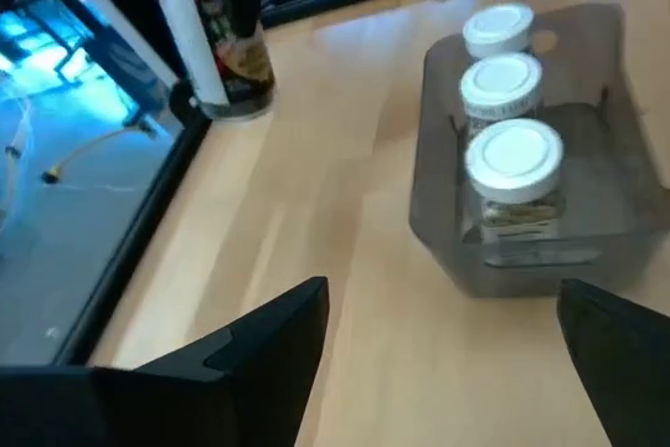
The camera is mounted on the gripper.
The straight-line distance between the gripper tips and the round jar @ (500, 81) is 0.159 metres.
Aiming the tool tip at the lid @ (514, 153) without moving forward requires 0.046 metres right and 0.023 metres up.
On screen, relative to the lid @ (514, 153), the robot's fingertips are lower.
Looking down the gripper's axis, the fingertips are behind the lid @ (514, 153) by 0.097 metres.
